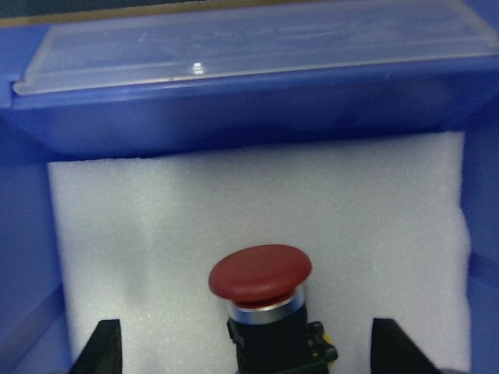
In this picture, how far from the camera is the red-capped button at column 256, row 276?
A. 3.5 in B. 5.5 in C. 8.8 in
B

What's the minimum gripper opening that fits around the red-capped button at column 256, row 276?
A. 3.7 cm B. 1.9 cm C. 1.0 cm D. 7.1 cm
A

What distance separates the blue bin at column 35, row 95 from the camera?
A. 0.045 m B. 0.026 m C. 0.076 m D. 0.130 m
D

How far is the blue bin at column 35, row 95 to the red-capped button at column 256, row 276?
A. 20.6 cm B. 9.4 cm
B

